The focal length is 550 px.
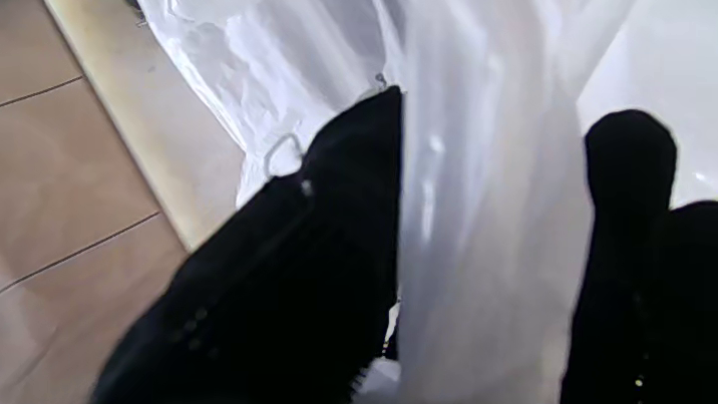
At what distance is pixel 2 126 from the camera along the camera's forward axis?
0.668m

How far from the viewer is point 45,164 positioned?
0.648 metres

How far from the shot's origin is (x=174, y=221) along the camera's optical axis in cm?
62.8

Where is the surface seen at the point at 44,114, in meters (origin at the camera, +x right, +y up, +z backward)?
(-0.384, 0.105, -0.682)

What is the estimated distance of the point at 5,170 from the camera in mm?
640

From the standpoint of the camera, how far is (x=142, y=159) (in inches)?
26.21

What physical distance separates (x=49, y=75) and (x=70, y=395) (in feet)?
1.344

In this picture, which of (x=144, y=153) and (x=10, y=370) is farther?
(x=144, y=153)

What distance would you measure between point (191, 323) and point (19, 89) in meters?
0.761

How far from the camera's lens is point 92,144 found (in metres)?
0.668

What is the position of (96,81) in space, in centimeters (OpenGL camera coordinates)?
(-33.6, 15.3, -71.6)

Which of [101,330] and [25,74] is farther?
[25,74]

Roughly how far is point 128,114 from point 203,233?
196mm

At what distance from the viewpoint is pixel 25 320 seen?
1.839 feet

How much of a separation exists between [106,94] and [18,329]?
0.307 m

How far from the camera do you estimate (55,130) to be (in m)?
0.672
